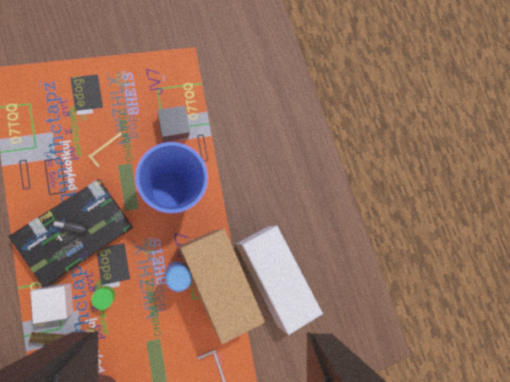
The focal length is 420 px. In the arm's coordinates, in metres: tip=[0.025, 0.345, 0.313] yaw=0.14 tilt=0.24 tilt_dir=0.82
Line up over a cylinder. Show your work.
Cylinder: pixel (178, 276)
Going straight down, the gripper lands at: (176, 277)
Gap right in the picture ≈ 0.001 m
Gap up in the picture ≈ 0.001 m
Picture right, in the arm's axes = (cos(yaw), sin(yaw)) = (cos(0.14), sin(0.14)) = (0.990, 0.140)
Picture up, in the arm's axes = (-sin(yaw), cos(yaw)) = (-0.140, 0.990)
Move = gap right × picture right + gap up × picture up = 0.001 × (0.990, 0.140) + 0.001 × (-0.140, 0.990) = (0.001, 0.001) m
Goal = tip + move = (0.025, 0.345) + (0.001, 0.001) = (0.026, 0.346) m
Length of the move = √(0.001² + 0.001²) = 0.001 m
Lined up before the move (within 0.02 m)? 0.001 < 0.02, so yes
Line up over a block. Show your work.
Block: pixel (279, 279)
Going straight down, the gripper lands at: (176, 277)
Gap right in the picture ≈ 0.113 m
Gap up in the picture ≈ -0.005 m
Picture right, in the arm's axes = (cos(yaw), sin(yaw)) = (cos(0.14), sin(0.14)) = (0.990, 0.140)
Picture up, in the arm's axes = (-sin(yaw), cos(yaw)) = (-0.140, 0.990)
Move = gap right × picture right + gap up × picture up = 0.113 × (0.990, 0.140) + (-0.005) × (-0.140, 0.990) = (0.113, 0.011) m
Goal = tip + move = (0.025, 0.345) + (0.113, 0.011) = (0.138, 0.356) m
Length of the move = √(0.113² + 0.011²) = 0.114 m
Lined up before the move (within 0.02 m)? 0.114 ≥ 0.02, so no
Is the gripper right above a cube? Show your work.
Cube: pixel (52, 302)
Going straight down, the gripper lands at: (176, 277)
Gap right in the picture ≈ -0.124 m
Gap up in the picture ≈ -0.029 m
Picture right, in the arm's axes = (cos(yaw), sin(yaw)) = (cos(0.14), sin(0.14)) = (0.990, 0.140)
Picture up, in the arm's axes = (-sin(yaw), cos(yaw)) = (-0.140, 0.990)
Move = gap right × picture right + gap up × picture up = -0.124 × (0.990, 0.140) + (-0.029) × (-0.140, 0.990) = (-0.119, -0.046) m
Goal = tip + move = (0.025, 0.345) + (-0.119, -0.046) = (-0.094, 0.299) m
Length of the move = √((-0.119)² + (-0.046)²) = 0.128 m
Lined up (within 0.02 m)? 0.128 ≥ 0.02, so no
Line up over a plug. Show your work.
Plug: pixel (71, 226)
Going straight down, the gripper lands at: (176, 277)
Gap right in the picture ≈ -0.109 m
Gap up in the picture ≈ 0.050 m
Picture right, in the arm's axes = (cos(yaw), sin(yaw)) = (cos(0.14), sin(0.14)) = (0.990, 0.140)
Picture up, in the arm's axes = (-sin(yaw), cos(yaw)) = (-0.140, 0.990)
Move = gap right × picture right + gap up × picture up = -0.109 × (0.990, 0.140) + 0.050 × (-0.140, 0.990) = (-0.115, 0.034) m
Goal = tip + move = (0.025, 0.345) + (-0.115, 0.034) = (-0.090, 0.379) m
Length of the move = √((-0.115)² + 0.034²) = 0.120 m
Lined up before the move (within 0.02 m)? 0.120 ≥ 0.02, so no
